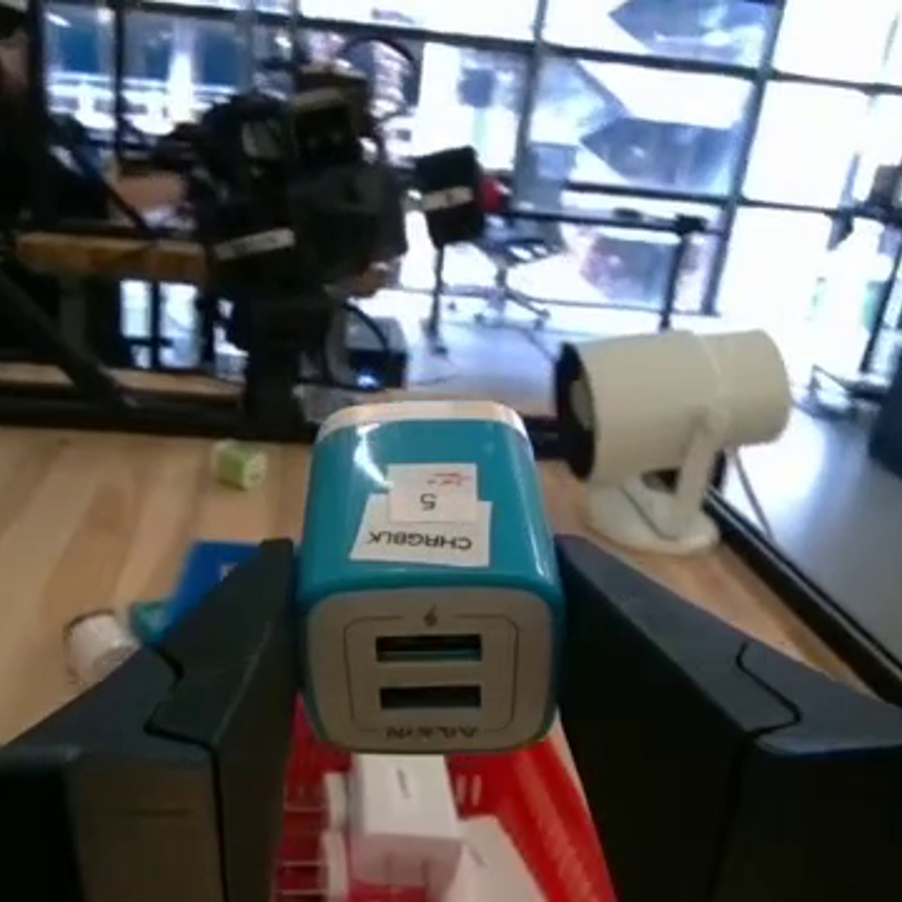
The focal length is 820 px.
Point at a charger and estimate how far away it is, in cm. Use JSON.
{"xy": [427, 562], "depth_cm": 9.0}
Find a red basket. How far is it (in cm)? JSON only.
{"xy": [517, 785], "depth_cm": 33.5}
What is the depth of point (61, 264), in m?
1.630
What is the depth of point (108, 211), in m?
1.863
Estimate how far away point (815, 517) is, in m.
2.703
